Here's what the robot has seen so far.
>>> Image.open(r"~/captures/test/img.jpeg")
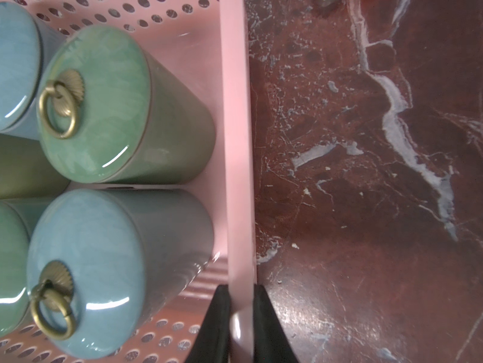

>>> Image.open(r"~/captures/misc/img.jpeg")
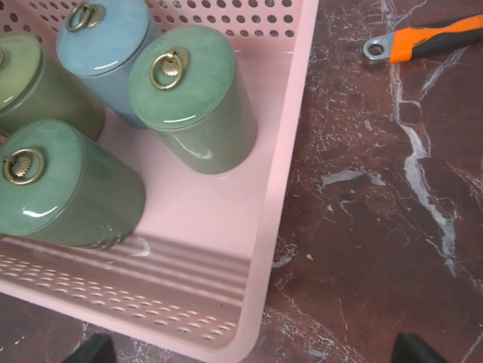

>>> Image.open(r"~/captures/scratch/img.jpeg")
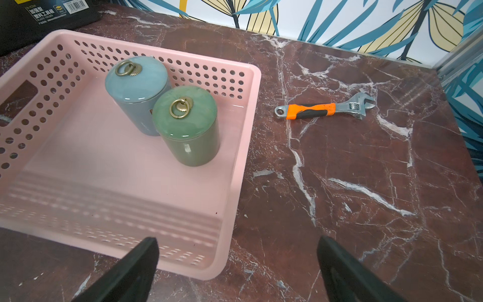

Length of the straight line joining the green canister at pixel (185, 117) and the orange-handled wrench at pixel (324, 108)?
25.5 cm
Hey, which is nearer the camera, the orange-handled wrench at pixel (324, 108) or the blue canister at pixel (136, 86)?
the blue canister
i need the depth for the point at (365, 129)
32.0 cm
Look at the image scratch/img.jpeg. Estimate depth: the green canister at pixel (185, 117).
19.8 cm
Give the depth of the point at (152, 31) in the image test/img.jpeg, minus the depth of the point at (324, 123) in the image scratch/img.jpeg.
-14.0 cm
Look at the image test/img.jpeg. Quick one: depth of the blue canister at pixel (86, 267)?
9.5 cm
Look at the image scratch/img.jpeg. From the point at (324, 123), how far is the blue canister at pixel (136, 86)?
31.2 cm
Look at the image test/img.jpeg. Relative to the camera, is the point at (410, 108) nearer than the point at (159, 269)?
nope
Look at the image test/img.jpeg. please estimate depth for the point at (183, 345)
14.1 cm
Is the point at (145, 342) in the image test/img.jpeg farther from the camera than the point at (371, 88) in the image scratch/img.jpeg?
nope
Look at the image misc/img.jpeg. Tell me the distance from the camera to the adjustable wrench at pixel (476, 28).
24.2 cm
